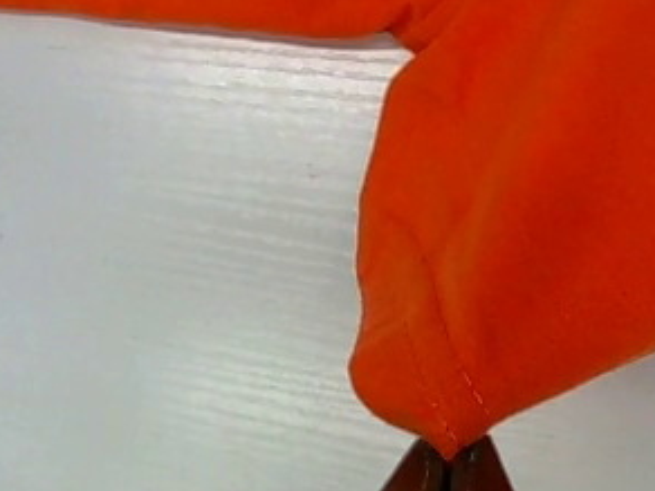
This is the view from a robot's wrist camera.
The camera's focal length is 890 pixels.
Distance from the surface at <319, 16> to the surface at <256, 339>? 3.8 inches
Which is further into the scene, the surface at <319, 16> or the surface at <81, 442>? The surface at <81, 442>
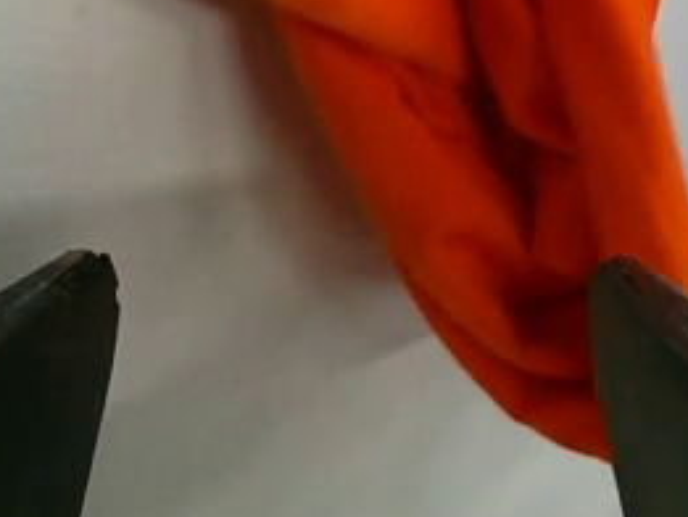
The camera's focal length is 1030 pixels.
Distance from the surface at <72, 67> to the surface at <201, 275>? 2.1 inches
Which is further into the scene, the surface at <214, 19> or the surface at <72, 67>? The surface at <214, 19>
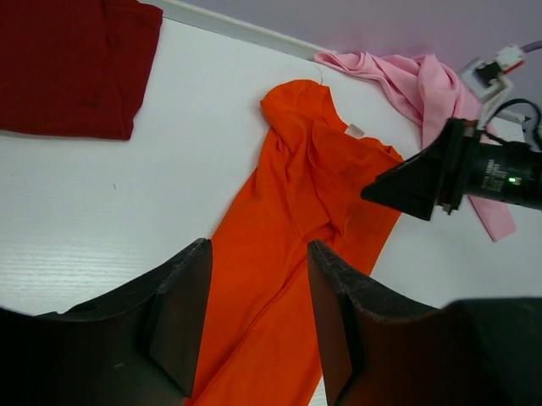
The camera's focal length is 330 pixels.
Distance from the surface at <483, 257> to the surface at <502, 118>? 13.7 inches
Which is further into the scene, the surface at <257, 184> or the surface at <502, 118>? The surface at <502, 118>
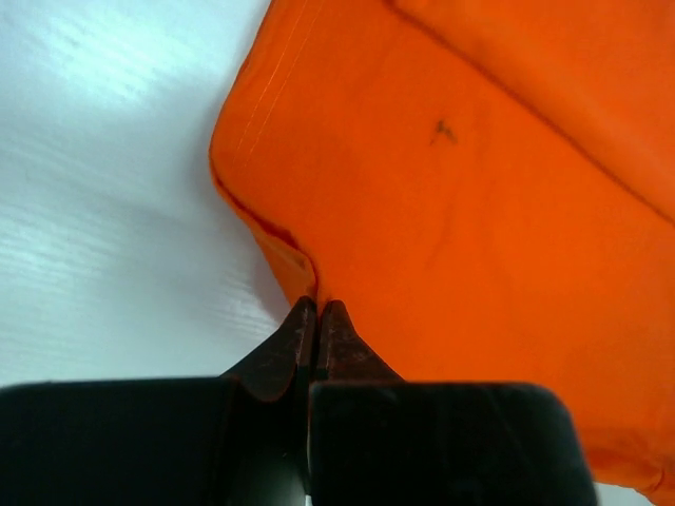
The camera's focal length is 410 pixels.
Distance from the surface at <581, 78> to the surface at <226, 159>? 7.5 inches
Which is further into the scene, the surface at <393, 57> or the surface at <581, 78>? The surface at <581, 78>
